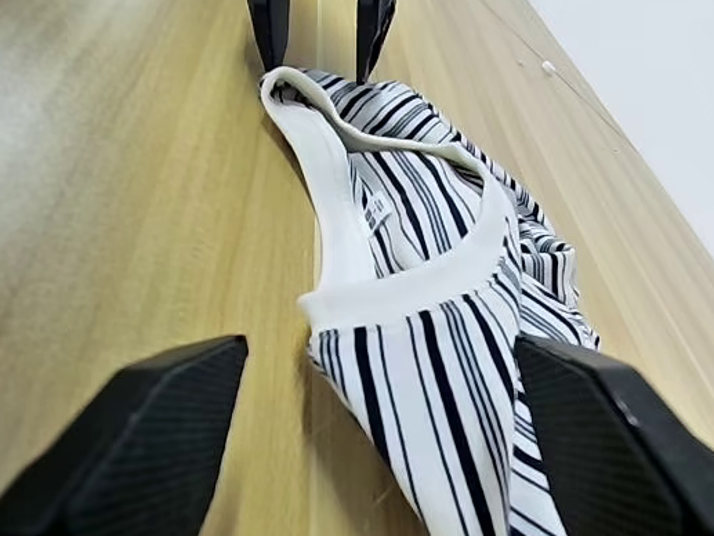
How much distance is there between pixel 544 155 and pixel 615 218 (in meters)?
0.111

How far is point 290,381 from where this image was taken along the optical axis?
0.144 m

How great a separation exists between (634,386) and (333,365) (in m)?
0.094

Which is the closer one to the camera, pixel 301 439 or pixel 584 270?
pixel 301 439

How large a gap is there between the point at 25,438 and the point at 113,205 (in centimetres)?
8.6

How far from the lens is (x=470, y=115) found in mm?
442

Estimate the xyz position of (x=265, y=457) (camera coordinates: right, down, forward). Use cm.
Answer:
(-2.8, 5.9, 12.4)

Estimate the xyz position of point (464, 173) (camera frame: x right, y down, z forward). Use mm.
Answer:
(66, -57, 270)

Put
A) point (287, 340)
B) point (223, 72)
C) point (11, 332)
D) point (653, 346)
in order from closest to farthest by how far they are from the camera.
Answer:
point (11, 332), point (287, 340), point (223, 72), point (653, 346)

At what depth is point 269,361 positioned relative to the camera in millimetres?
145

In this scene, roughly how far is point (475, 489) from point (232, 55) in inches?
10.20

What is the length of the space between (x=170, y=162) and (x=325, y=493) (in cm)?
14.5

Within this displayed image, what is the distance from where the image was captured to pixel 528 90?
0.616m

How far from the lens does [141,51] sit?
21.4 cm

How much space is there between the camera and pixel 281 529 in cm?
11.4

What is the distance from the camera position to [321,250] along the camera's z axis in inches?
7.71

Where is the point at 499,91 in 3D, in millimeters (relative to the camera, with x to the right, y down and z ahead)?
(170, -208, 538)

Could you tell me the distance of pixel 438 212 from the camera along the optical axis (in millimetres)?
238

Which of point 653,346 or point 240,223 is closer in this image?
point 240,223

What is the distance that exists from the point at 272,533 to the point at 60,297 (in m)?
0.093

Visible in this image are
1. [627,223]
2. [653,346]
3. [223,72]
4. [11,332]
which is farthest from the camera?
[627,223]

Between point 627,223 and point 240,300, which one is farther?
point 627,223

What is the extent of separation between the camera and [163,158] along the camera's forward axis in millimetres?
180
